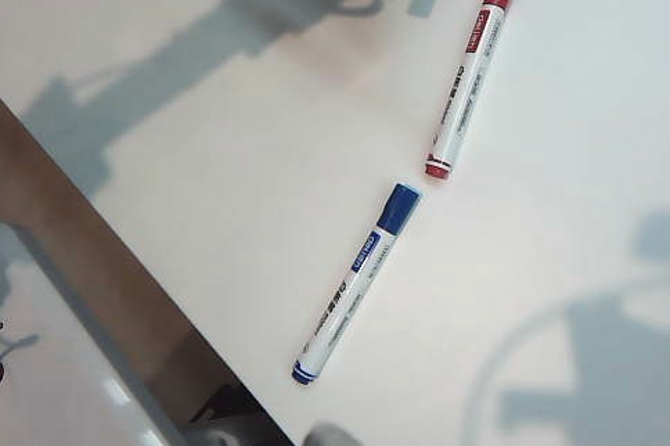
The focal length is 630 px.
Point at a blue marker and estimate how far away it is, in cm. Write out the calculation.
Pixel: (402, 200)
Opposite edges: (300, 381), (410, 187)
Apparent size = √((410 - 300)² + (381 - 187)²) = 223 px
Real size ≈ 14.4 cm
Depth = focal length · real size / apparent size = 630 · 14.4 / 223 = 40.7 cm
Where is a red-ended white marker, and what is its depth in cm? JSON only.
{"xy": [485, 31], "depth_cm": 39.6}
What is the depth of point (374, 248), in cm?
40.1
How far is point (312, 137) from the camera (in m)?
0.443
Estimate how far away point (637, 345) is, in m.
0.354
